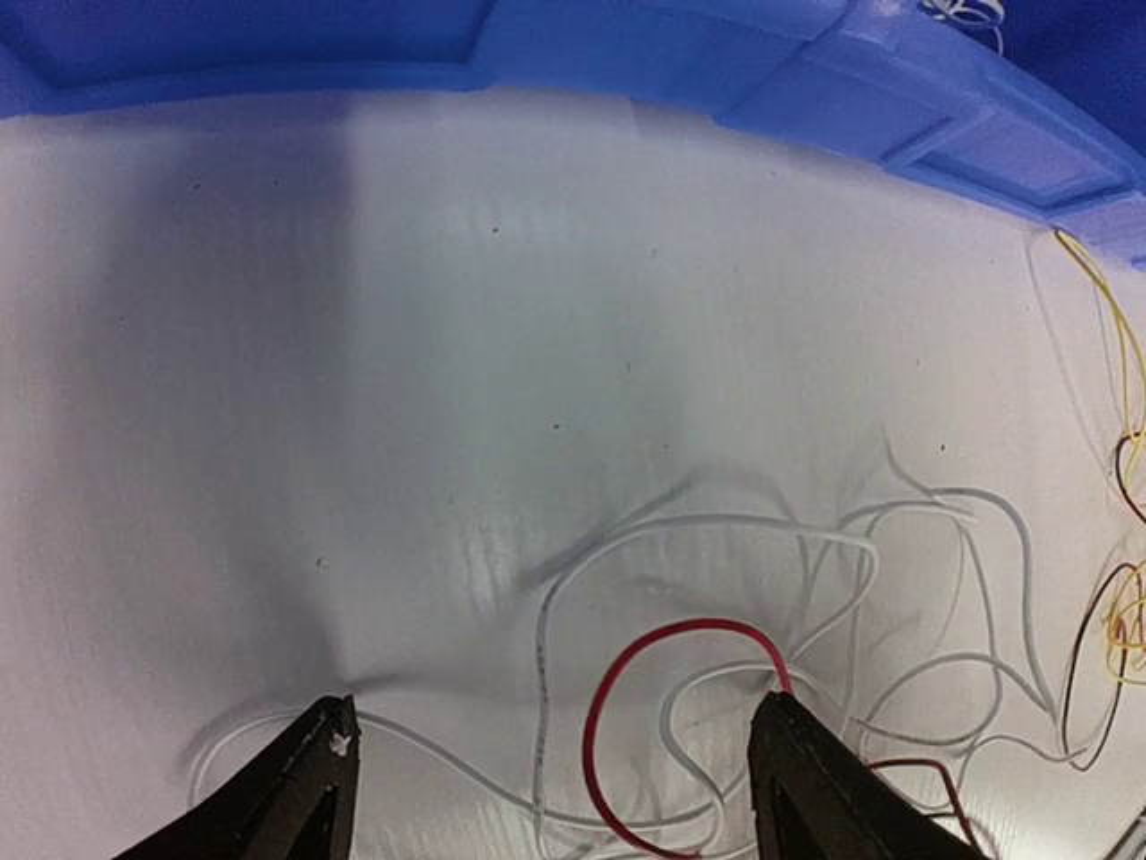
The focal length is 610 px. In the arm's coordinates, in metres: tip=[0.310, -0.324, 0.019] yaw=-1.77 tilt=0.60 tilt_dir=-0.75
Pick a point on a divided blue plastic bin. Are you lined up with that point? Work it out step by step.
Divided blue plastic bin: at (865, 79)
Spot straight below the gripper: (530, 707)
Gap right in the picture ≈ 0.037 m
Gap up in the picture ≈ 0.103 m
Picture right, in the arm's axes = (cos(yaw), sin(yaw)) = (cos(-1.77), sin(-1.77)) = (-0.198, -0.980)
Picture up, in the arm's axes = (-sin(yaw), cos(yaw)) = (0.980, -0.198)
Move = gap right * picture right + gap up * picture up = 0.037 * (-0.198, -0.980) + 0.103 * (0.980, -0.198) = (0.094, -0.057) m
Goal = tip + move = (0.310, -0.324) + (0.094, -0.057) = (0.404, -0.381) m
Distance to move = sqrt(0.094^2 + (-0.057)^2) = 0.110 m
Lined up (within 0.02 m)? 0.110 >= 0.02, so no
